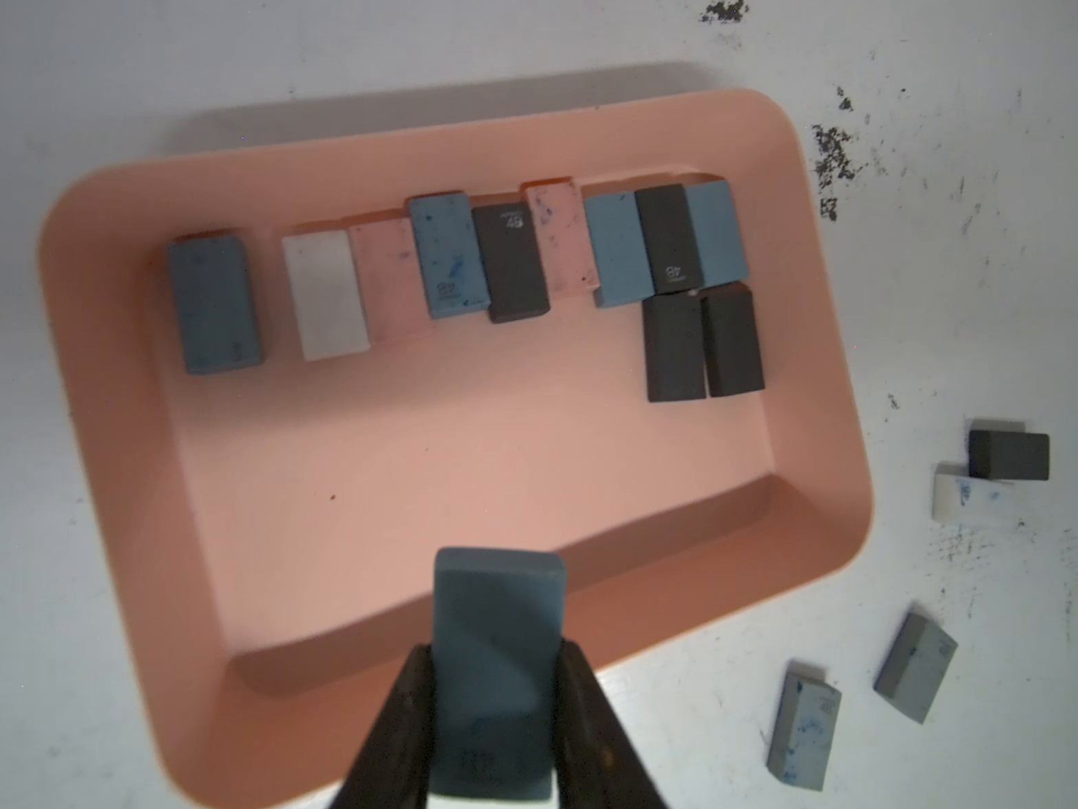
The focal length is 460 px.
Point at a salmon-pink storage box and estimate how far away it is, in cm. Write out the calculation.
Pixel: (286, 482)
Endpoints: (96, 508), (839, 338)
Size in the image = sqrt((839 - 96)^2 + (508 - 338)^2) = 762 px
Actual size ≈ 27.1 cm
Depth = focal length * actual size / size in the image = 460 * 27.1 / 762 = 16.4 cm
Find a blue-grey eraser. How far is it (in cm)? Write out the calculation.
Pixel: (501, 590)
Endpoints: (434, 671), (554, 676)
Size in the image = sqrt((554 - 434)^2 + (676 - 671)^2) = 120 px
Actual size ≈ 2.2 cm
Depth = focal length * actual size / size in the image = 460 * 2.2 / 120 = 8.4 cm
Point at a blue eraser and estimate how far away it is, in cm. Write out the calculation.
Pixel: (611, 210)
Endpoints: (612, 194), (625, 303)
Size in the image = sqrt((625 - 612)^2 + (303 - 194)^2) = 110 px
Actual size ≈ 4.5 cm
Depth = focal length * actual size / size in the image = 460 * 4.5 / 110 = 18.8 cm
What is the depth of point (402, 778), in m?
0.064
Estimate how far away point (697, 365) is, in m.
0.209
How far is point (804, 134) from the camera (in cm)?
24.0
